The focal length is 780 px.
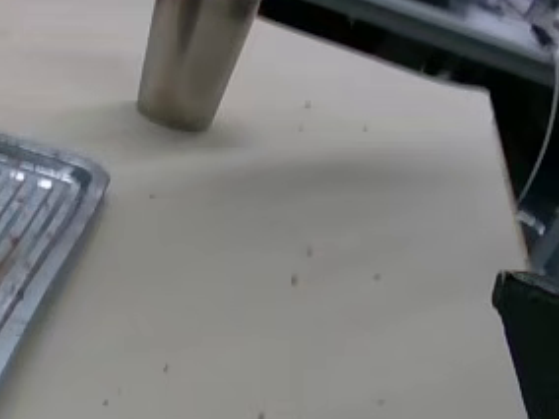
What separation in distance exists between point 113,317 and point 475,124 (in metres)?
0.442

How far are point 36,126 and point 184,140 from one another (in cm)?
8.5

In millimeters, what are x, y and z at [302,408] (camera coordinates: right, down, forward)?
(7, 66, 256)

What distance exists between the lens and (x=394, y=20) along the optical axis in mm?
1144

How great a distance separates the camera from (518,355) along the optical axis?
100 millimetres

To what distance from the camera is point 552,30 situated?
4.507ft

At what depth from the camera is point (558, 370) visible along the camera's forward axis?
0.090 meters

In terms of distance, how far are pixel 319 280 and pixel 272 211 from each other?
0.061 meters

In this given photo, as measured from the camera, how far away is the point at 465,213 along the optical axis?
0.464 m

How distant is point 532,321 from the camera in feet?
0.317

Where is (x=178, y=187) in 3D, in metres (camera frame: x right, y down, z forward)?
(-0.050, -0.010, 0.372)

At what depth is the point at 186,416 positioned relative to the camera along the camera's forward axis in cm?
23.4

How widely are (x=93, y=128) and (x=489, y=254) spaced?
0.221 m

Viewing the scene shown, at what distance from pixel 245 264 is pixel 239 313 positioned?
1.50 inches

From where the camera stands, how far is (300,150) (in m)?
0.470

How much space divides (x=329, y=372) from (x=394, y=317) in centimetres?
6.0

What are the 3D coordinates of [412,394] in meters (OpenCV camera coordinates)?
(0.047, 0.067, 0.284)

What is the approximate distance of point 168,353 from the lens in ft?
0.844
